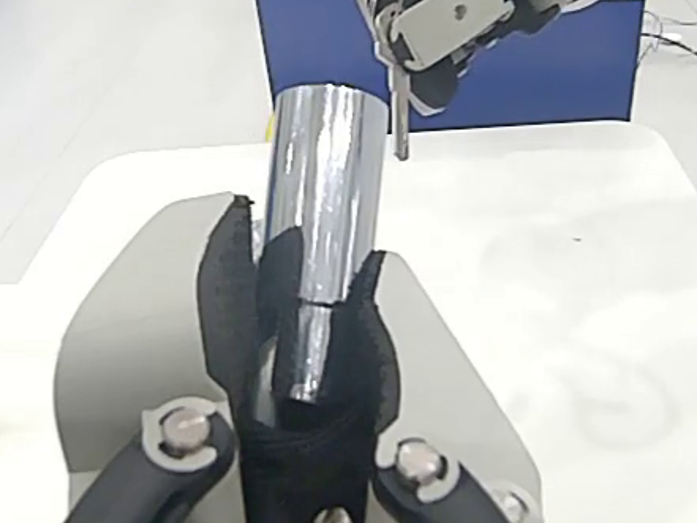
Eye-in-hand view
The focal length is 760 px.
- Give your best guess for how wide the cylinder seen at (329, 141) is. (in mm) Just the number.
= 19
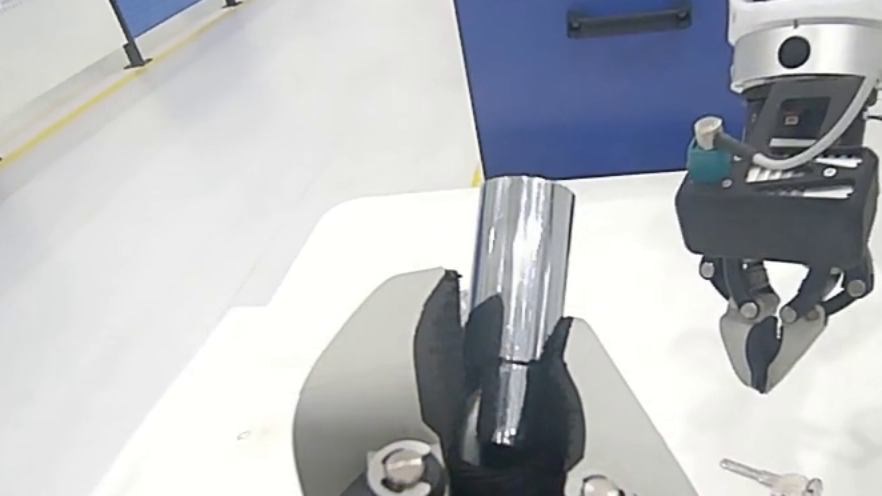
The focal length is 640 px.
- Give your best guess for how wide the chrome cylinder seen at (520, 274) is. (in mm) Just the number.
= 18
